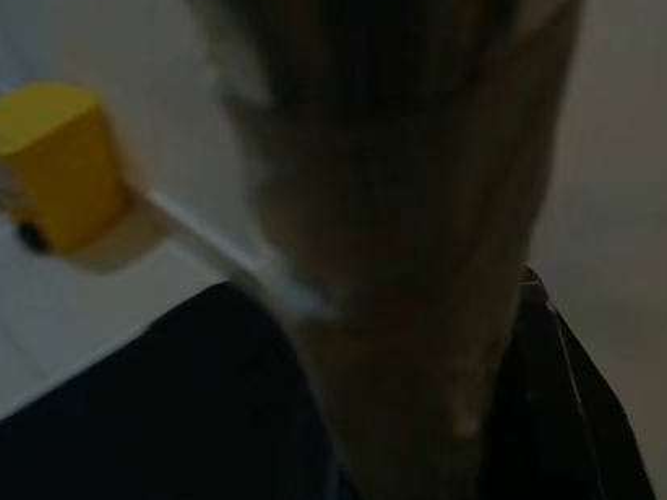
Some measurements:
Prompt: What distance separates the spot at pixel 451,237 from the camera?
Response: 4.9 centimetres.

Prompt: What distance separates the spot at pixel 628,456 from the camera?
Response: 6.8 centimetres.

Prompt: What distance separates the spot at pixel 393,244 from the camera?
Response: 4.9 centimetres.

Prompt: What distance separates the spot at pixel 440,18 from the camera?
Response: 4.2 centimetres.

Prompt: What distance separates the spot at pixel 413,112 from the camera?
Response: 4.4 centimetres.

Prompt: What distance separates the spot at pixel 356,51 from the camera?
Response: 4.3 centimetres.

